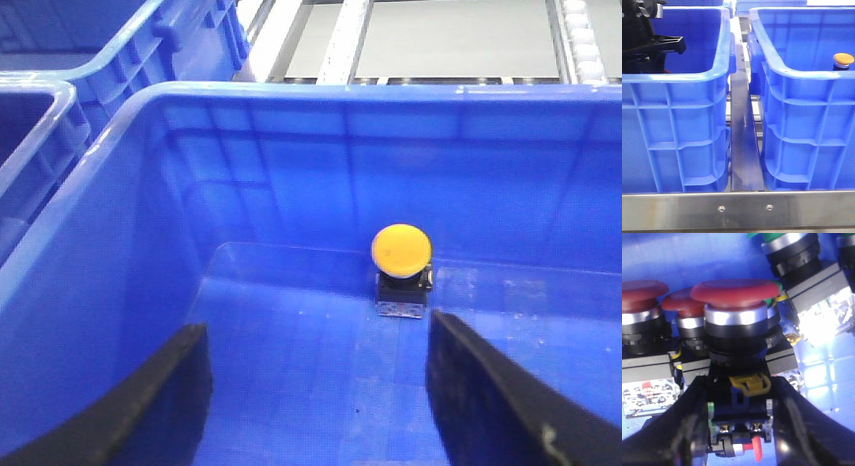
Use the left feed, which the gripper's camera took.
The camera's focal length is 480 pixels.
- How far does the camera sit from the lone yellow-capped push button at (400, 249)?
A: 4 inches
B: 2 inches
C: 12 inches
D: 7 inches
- C
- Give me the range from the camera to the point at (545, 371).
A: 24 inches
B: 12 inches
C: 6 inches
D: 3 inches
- B
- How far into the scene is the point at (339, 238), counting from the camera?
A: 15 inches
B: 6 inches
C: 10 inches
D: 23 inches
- A
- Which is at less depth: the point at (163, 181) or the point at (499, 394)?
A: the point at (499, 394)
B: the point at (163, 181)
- A
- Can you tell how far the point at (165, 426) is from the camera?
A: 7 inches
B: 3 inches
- B
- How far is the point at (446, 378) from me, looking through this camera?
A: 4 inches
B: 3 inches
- A
